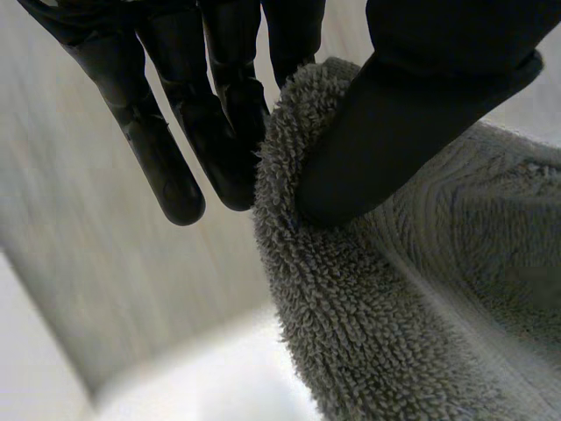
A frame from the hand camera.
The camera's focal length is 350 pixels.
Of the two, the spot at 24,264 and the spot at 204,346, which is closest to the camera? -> the spot at 24,264
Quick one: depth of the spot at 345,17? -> 558 millimeters
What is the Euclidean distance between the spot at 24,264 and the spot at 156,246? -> 183 millimeters
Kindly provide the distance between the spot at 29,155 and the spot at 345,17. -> 523 millimeters
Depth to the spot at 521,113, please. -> 660 millimeters
